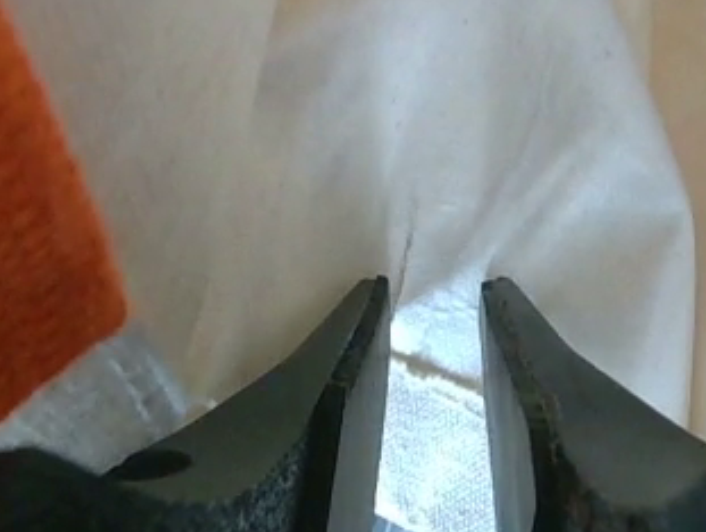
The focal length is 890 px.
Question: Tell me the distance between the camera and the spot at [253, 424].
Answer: About 8.6 cm.

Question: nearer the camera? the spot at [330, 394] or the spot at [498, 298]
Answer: The spot at [330, 394].

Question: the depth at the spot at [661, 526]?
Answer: About 4.1 cm.

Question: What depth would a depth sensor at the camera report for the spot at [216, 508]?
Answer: About 4.5 cm.

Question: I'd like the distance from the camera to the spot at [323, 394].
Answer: About 9.3 cm.

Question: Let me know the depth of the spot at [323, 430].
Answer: About 8.6 cm.

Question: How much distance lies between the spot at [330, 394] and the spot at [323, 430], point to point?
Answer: About 0.8 cm.

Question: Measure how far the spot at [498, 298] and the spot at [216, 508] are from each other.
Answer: About 8.6 cm.

